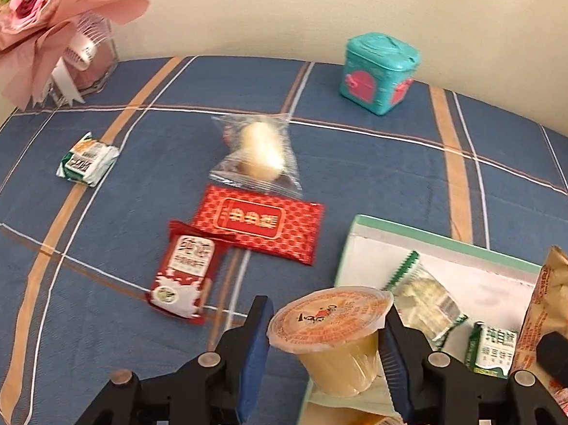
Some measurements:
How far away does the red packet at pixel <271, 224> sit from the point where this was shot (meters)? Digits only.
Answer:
0.26
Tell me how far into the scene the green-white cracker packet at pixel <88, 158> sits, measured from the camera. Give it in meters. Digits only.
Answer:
0.26
